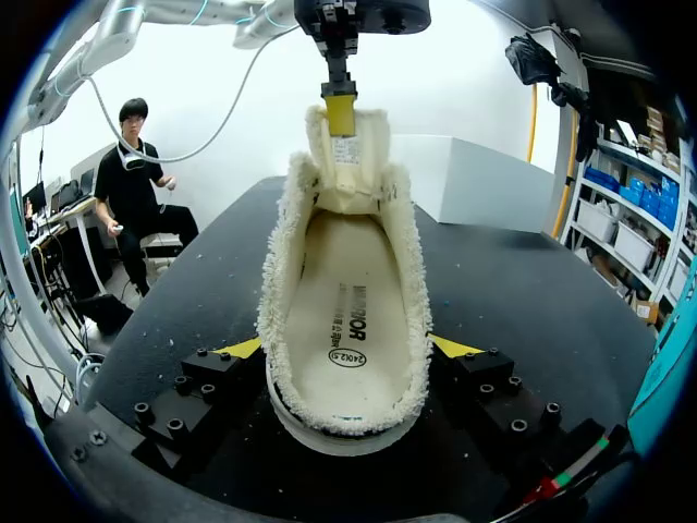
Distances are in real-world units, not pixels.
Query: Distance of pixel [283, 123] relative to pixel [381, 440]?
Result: roughly 150.1 centimetres
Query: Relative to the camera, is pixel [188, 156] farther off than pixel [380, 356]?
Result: yes
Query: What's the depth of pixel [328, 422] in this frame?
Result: roughly 6.1 centimetres
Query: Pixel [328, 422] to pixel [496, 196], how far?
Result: roughly 41.0 centimetres
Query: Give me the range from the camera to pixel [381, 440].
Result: roughly 6.5 centimetres
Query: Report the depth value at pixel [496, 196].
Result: roughly 33.3 centimetres
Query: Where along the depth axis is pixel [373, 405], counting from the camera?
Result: roughly 7.1 centimetres
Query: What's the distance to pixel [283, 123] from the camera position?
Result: roughly 119.5 centimetres
